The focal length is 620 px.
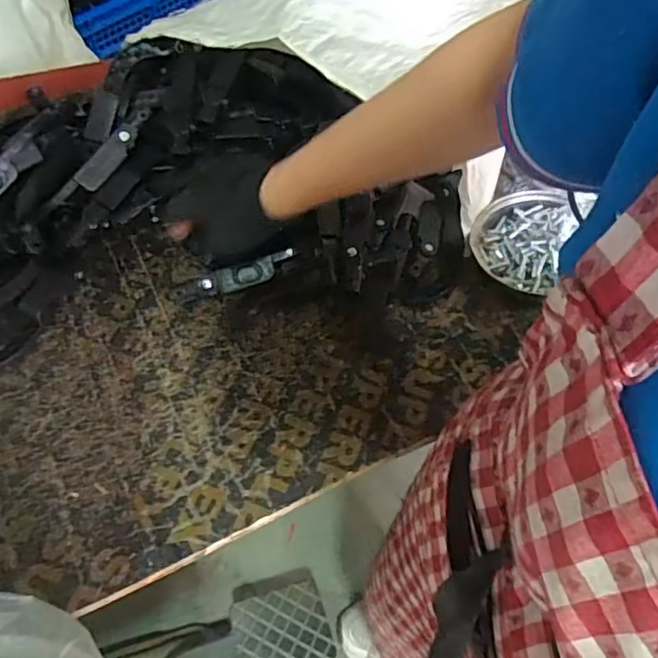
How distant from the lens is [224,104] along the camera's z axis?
26.69 inches

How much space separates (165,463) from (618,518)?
0.443 metres

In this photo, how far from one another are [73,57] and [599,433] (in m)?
1.117

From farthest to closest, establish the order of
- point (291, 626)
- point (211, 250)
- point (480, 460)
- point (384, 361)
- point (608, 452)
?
1. point (291, 626)
2. point (211, 250)
3. point (384, 361)
4. point (480, 460)
5. point (608, 452)

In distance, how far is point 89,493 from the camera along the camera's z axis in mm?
528

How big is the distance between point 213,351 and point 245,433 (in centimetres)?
9.4

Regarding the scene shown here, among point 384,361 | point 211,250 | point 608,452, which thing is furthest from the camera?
point 211,250

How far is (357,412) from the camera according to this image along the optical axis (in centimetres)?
57.2

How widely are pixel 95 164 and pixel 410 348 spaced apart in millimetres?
367

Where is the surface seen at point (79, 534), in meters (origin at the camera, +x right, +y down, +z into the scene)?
(-0.204, 0.169, 0.508)

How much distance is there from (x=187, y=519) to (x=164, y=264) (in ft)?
0.915

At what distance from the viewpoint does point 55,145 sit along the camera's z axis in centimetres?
66.6

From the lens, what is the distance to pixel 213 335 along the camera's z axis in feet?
2.022

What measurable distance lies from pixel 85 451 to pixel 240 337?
176 mm

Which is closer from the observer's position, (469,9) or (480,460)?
(480,460)

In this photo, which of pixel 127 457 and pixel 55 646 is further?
pixel 127 457

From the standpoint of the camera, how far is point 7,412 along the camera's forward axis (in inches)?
22.29

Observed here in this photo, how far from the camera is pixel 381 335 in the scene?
61.8 cm

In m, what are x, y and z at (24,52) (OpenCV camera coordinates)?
(-0.523, -0.474, 1.063)

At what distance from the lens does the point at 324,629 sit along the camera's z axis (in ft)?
3.319

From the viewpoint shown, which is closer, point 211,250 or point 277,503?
point 277,503

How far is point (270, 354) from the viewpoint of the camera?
60.7 cm

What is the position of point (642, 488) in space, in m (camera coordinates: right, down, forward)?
(0.079, 0.040, 0.156)
